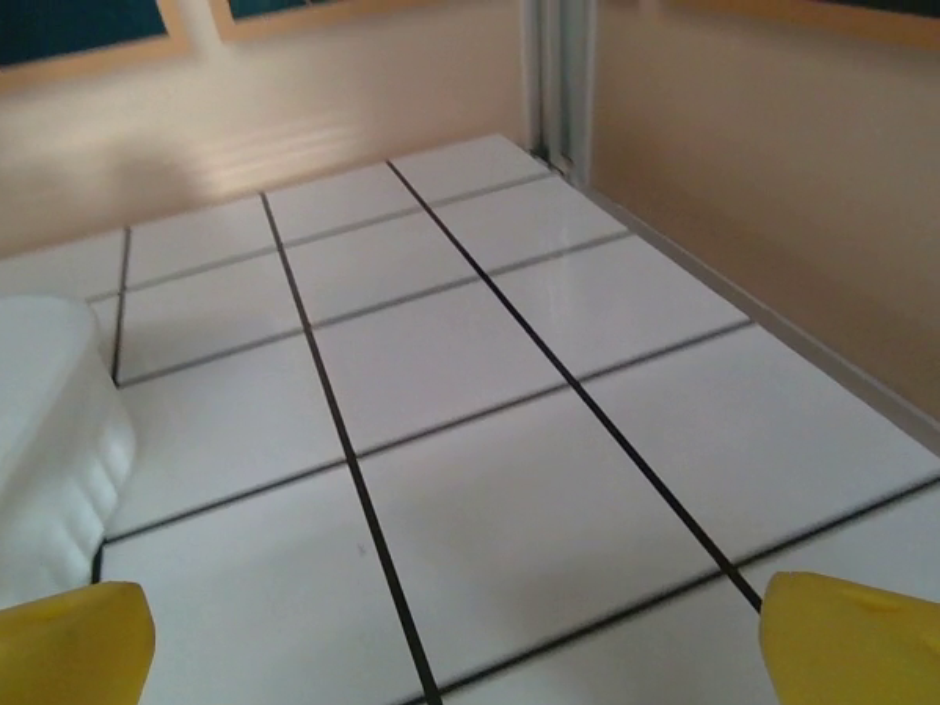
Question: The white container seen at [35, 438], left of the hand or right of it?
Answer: Left

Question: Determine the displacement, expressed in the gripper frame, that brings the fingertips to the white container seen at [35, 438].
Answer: 123 mm to the left, 25 mm down, 89 mm forward

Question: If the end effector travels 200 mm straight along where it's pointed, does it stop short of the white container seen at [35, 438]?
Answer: No

